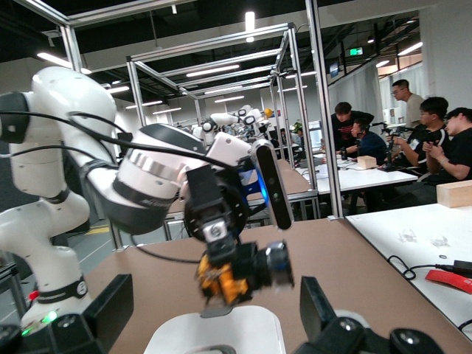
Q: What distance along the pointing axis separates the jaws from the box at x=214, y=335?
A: roughly 299 mm
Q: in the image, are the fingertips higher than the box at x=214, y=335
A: yes
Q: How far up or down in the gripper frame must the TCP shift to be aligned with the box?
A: 249 mm down
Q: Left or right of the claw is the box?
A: left
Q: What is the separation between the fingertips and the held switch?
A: roughly 154 mm
